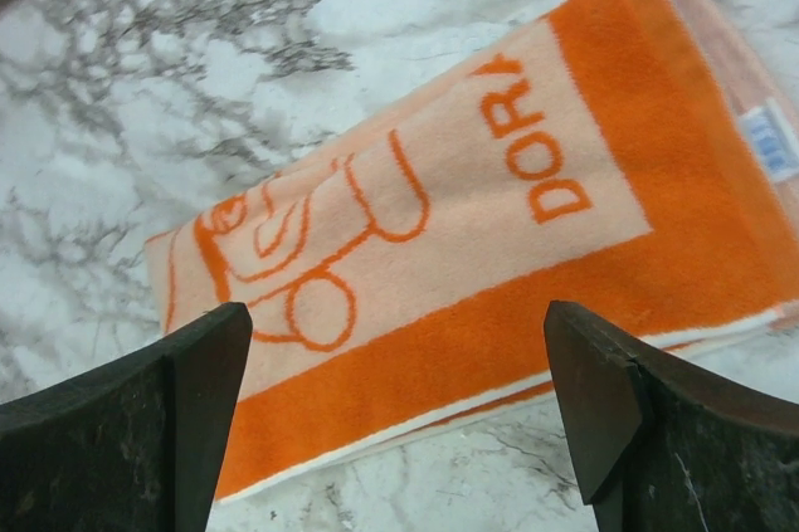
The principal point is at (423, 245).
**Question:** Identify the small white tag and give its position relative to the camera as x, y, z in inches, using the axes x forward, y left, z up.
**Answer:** (9.1, -6.0, 1.6)

